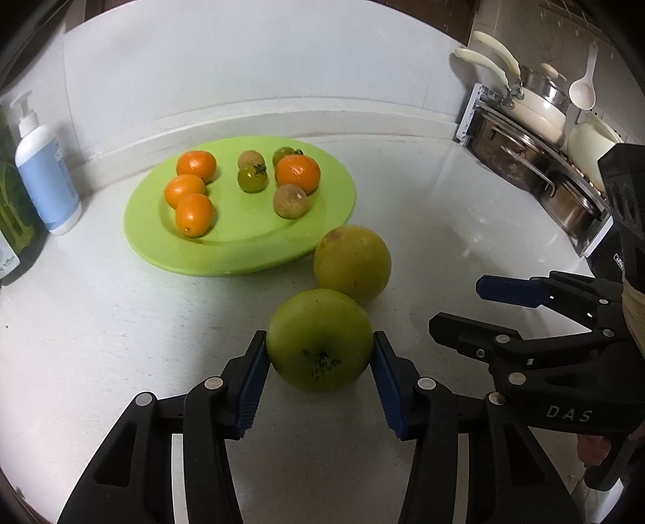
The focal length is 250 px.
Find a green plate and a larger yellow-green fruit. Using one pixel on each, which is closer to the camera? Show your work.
Green plate: pixel (242, 254), depth ≈ 16.4 cm
Larger yellow-green fruit: pixel (352, 263), depth ≈ 13.5 cm
Compare the depths: 13.5 < 16.4
Answer: larger yellow-green fruit
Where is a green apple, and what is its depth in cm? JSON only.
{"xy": [319, 341], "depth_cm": 9.6}
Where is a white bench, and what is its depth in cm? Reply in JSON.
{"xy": [121, 323], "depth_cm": 13.2}
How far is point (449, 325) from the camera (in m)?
0.119
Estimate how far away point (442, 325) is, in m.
0.123
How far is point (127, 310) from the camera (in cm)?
13.9
